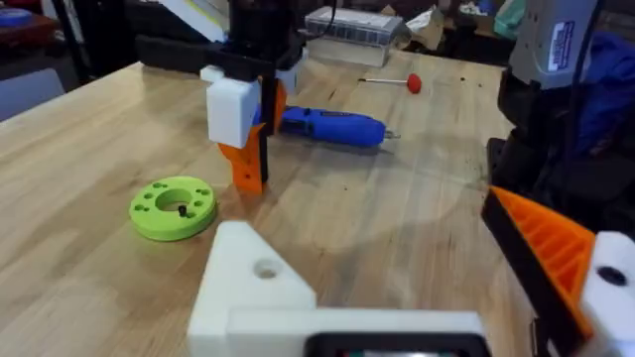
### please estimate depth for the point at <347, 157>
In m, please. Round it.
0.51 metres

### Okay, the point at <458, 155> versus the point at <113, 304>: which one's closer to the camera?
The point at <113, 304>

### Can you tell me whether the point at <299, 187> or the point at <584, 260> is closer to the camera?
The point at <584, 260>

